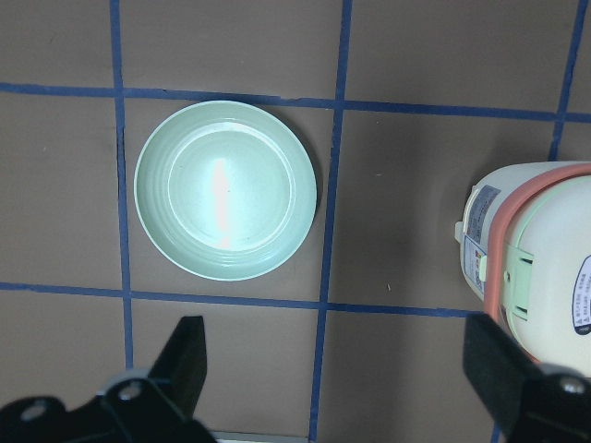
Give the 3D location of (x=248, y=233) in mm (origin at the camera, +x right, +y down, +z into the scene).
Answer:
(-59, 15, 494)

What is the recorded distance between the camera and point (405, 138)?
47.4cm

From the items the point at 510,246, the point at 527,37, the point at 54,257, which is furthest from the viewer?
the point at 54,257

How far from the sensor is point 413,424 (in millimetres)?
533

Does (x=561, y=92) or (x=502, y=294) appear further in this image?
(x=561, y=92)

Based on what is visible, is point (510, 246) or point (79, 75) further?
point (79, 75)

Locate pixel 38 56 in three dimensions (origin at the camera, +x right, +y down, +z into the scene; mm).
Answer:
(-287, -181, 468)

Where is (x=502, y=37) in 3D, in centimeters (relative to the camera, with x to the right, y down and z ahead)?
(21.7, -19.6, 45.4)

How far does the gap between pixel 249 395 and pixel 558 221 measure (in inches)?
15.73

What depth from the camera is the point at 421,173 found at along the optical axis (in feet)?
1.575

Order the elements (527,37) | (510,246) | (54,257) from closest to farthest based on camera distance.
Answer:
(510,246), (527,37), (54,257)

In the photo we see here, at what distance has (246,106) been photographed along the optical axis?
0.463 metres

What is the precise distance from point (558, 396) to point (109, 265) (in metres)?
0.497

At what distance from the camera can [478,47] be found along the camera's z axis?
17.99 inches

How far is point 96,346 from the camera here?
525mm

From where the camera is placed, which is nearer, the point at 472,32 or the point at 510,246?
the point at 510,246

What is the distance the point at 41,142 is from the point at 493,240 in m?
0.481

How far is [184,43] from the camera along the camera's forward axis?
1.517ft

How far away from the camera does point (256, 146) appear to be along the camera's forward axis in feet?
1.562

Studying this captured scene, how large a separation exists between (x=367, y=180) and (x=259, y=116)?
14.0 centimetres

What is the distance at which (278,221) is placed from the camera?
0.490 metres

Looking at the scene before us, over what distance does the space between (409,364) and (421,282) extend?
104 millimetres

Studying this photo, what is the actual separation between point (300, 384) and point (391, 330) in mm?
131
